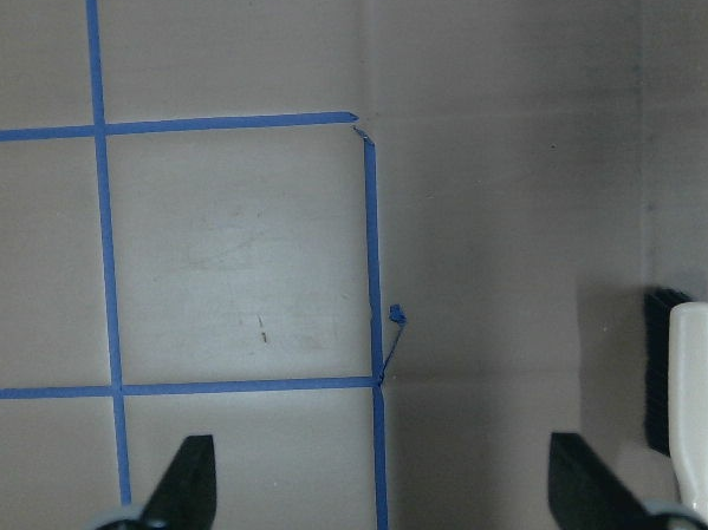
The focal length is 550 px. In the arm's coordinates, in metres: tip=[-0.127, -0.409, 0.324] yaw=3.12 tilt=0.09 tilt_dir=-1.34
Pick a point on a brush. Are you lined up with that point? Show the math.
Brush: pixel (680, 324)
Going straight down, the gripper lands at: (369, 303)
Error right in the picture ≈ 0.243 m
Error up in the picture ≈ -0.012 m
Picture right, in the arm's axes = (cos(yaw), sin(yaw)) = (cos(3.12), sin(3.12)) = (-1.000, 0.022)
Picture up, in the arm's axes = (-sin(yaw), cos(yaw)) = (-0.022, -1.000)
Move = error right · picture right + error up · picture up = 0.243 · (-1.000, 0.022) + (-0.012) · (-0.022, -1.000) = (-0.243, 0.017) m
New position = tip + move = (-0.127, -0.409) + (-0.243, 0.017) = (-0.370, -0.392) m
Distance to move = √((-0.243)² + 0.017²) = 0.244 m
Lined up (within 0.02 m)? 0.244 ≥ 0.02, so no
